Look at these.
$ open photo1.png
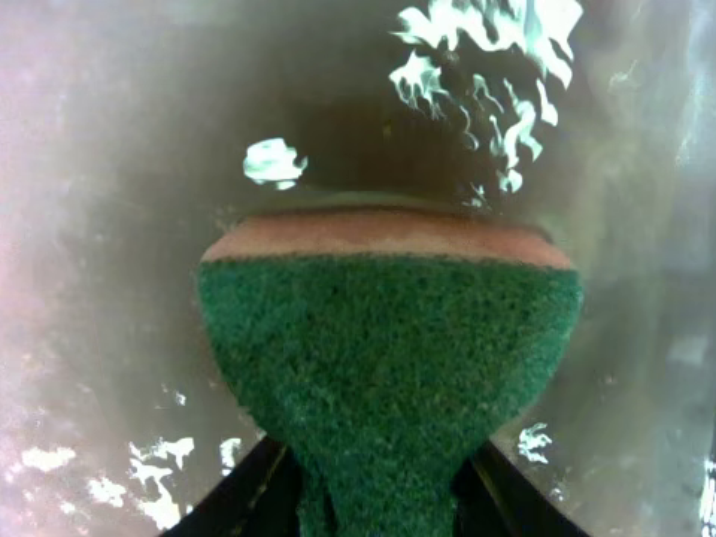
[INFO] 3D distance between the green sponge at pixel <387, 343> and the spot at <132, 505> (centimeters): 8.2
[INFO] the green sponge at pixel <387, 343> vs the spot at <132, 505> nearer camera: green sponge at pixel <387, 343>
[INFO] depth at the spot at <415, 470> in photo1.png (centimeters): 7.6
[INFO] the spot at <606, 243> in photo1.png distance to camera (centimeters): 9.1
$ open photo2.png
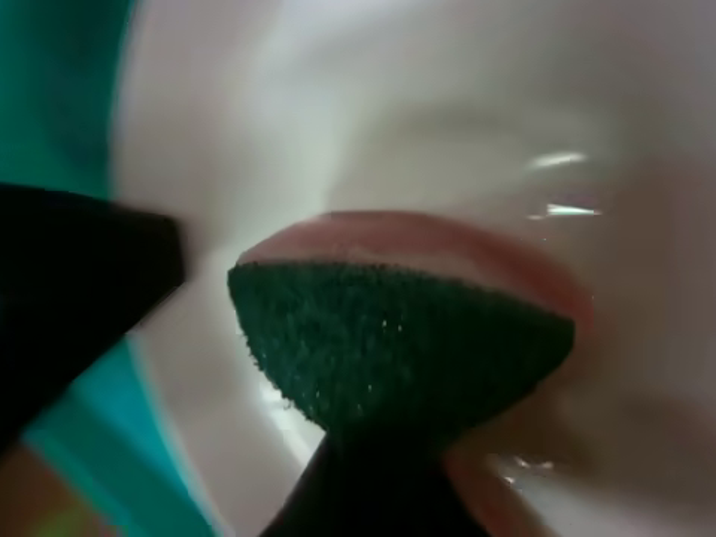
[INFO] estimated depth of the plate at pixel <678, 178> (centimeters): 6.8
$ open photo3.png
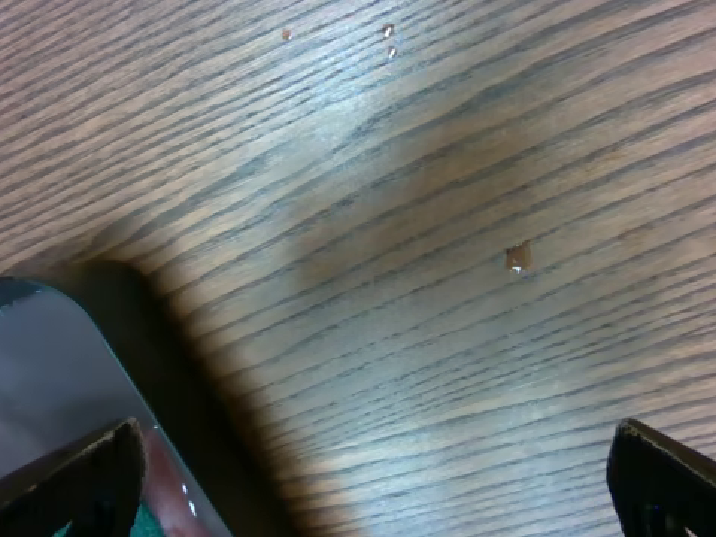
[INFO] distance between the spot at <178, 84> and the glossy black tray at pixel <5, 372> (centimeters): 14.0
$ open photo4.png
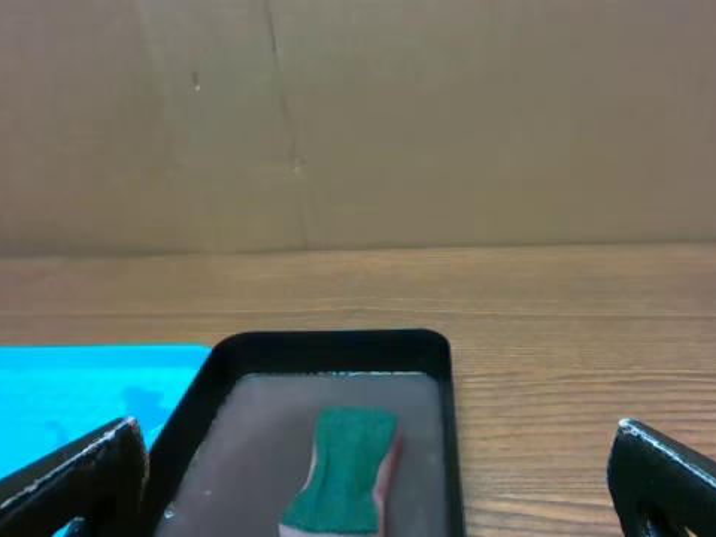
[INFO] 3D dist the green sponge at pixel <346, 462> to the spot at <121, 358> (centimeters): 26.2
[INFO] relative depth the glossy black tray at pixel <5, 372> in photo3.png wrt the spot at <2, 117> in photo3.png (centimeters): 2.9
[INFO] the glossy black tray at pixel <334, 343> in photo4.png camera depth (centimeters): 39.6
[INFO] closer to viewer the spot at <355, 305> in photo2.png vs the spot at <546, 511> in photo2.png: spot at <355, 305> in photo2.png
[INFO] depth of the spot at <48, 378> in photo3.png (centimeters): 20.2
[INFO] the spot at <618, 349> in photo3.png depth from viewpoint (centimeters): 17.7
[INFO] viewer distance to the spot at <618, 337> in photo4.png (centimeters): 41.6
